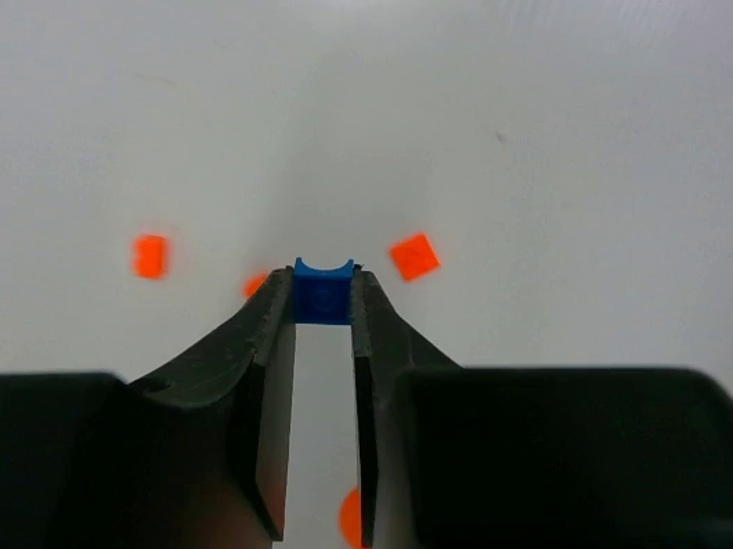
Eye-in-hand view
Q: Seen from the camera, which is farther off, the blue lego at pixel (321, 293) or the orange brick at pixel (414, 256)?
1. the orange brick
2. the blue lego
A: 1
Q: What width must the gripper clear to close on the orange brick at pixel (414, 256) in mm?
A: 16 mm.
